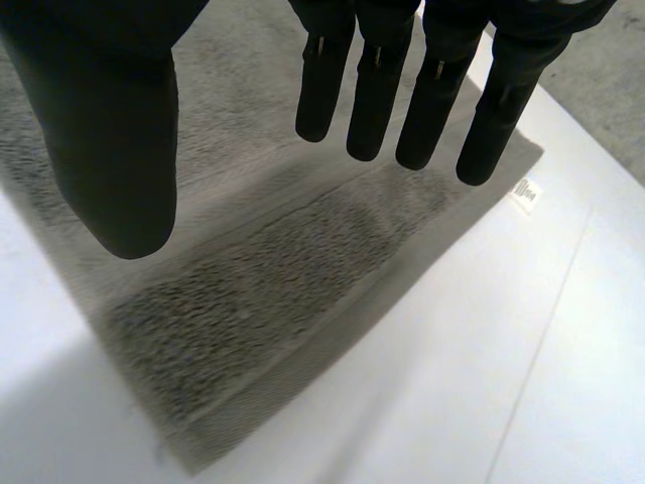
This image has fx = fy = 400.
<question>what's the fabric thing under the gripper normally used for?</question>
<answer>drying off</answer>
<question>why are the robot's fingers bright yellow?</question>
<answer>they aren't yellow, the fingers are black.</answer>
<question>Which of the surface at (305, 436) and the small white label at (525, 192) is at the greater distance from the camera?</question>
<answer>small white label at (525, 192)</answer>
<question>Work out how far the towel at (263, 271) is from the camera's viewpoint. I need it in centimetres. Digits only.</question>
<answer>18.8</answer>
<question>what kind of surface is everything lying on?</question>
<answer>it's lying on a smooth white surface, like a tabletop.</answer>
